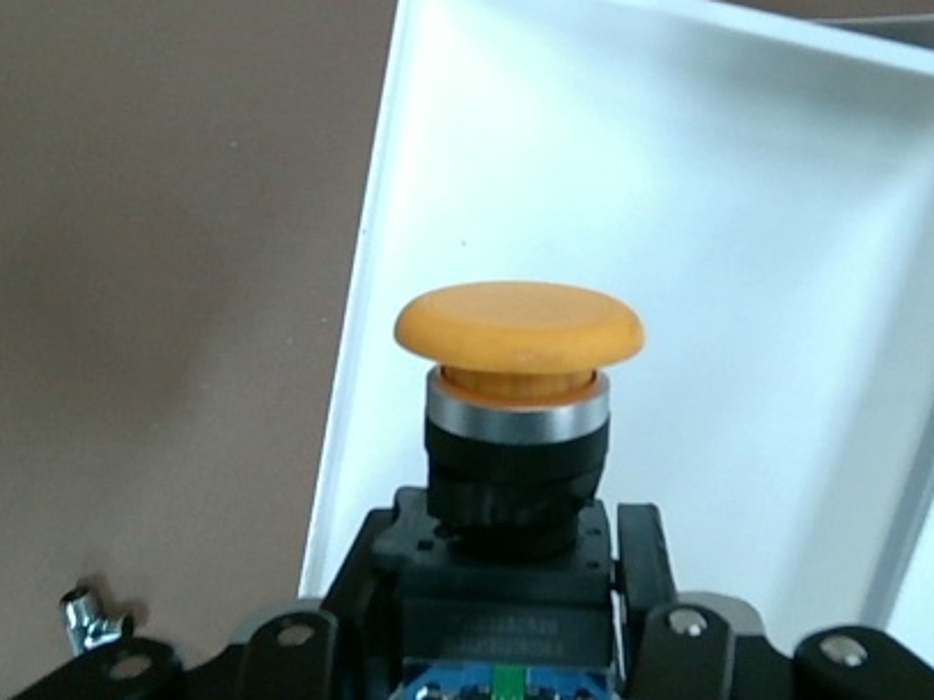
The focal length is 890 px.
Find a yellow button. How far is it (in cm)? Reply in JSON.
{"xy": [510, 340], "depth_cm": 13.8}
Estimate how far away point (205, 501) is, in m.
0.539
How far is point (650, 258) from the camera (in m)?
0.276
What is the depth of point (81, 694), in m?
0.102
